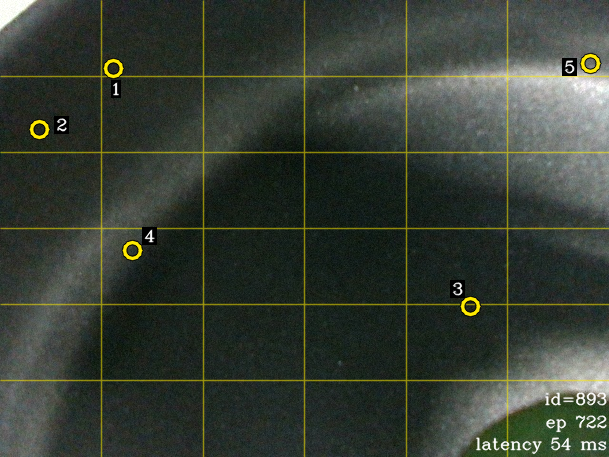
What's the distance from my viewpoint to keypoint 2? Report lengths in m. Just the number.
0.085
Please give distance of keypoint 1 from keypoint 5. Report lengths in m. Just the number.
0.081
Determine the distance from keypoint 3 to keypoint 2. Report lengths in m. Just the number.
0.078
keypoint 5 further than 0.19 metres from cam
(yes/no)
no
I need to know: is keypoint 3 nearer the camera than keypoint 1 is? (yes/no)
no
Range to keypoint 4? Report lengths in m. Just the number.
0.105
